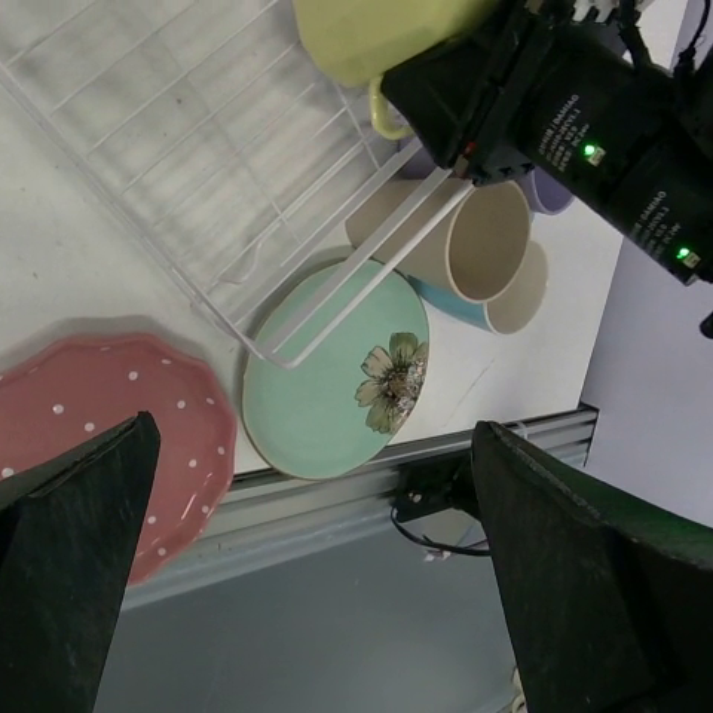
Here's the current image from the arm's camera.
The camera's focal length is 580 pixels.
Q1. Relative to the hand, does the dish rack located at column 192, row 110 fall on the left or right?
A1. Left.

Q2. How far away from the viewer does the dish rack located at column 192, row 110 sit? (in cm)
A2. About 37.9cm.

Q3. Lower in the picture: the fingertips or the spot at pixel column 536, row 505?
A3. The spot at pixel column 536, row 505.

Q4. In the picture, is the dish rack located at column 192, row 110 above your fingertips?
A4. Yes.

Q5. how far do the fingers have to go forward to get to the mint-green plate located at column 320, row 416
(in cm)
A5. About 20.9cm.

